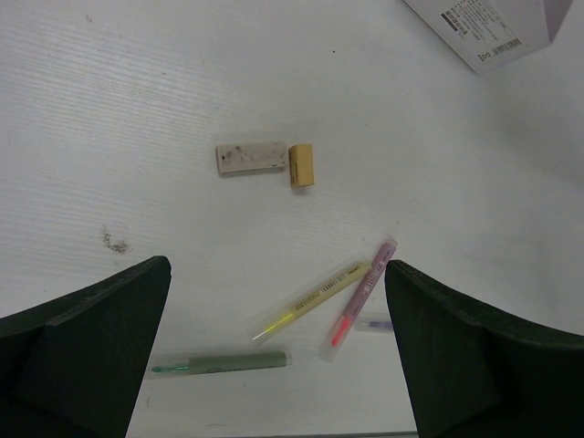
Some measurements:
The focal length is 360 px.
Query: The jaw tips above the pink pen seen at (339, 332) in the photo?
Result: yes
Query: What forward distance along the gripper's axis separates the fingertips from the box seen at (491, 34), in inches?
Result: 9.5 inches
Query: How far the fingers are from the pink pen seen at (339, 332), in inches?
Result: 7.1 inches
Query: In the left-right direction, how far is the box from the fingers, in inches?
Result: right 7.1 inches
